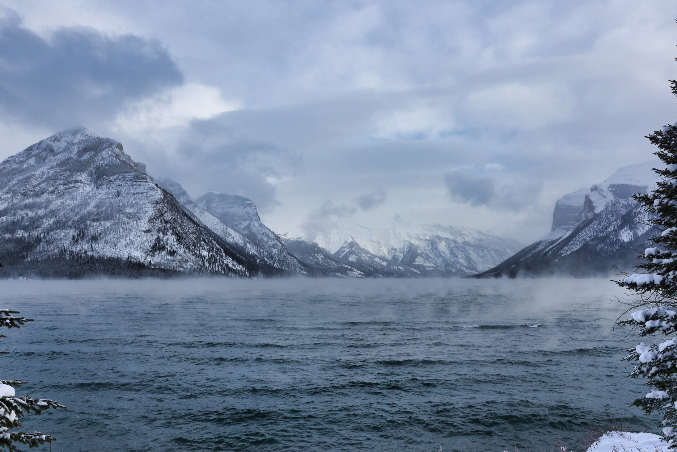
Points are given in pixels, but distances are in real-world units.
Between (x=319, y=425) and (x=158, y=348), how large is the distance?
3319cm

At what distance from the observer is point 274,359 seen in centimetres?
4322

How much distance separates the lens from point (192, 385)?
110 feet

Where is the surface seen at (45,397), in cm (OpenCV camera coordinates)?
(-2485, 1452, 3150)

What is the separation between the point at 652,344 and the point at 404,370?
2776 centimetres

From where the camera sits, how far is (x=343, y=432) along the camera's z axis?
24150 millimetres

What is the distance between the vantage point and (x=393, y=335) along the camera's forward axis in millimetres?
59160

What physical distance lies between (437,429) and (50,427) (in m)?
26.1

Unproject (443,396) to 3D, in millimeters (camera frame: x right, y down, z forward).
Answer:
(8495, 13882, 30431)

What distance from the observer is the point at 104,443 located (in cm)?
2300

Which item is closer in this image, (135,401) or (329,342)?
(135,401)

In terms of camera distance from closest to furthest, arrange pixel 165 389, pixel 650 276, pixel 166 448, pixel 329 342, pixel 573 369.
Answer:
1. pixel 650 276
2. pixel 166 448
3. pixel 165 389
4. pixel 573 369
5. pixel 329 342

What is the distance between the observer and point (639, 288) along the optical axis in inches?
482

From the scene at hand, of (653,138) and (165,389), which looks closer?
(653,138)

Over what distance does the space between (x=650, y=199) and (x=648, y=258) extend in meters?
2.29

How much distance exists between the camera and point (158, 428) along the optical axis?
24.7m

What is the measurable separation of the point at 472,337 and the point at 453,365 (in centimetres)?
1774

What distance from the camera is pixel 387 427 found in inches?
976

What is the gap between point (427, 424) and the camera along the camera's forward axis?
2517 cm

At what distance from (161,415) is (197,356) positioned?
18311mm

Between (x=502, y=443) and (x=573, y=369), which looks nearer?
(x=502, y=443)

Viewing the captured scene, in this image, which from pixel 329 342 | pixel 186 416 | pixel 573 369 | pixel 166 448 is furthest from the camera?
pixel 329 342

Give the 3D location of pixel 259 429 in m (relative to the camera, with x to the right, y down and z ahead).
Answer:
(-5.25, 13.52, 24.78)
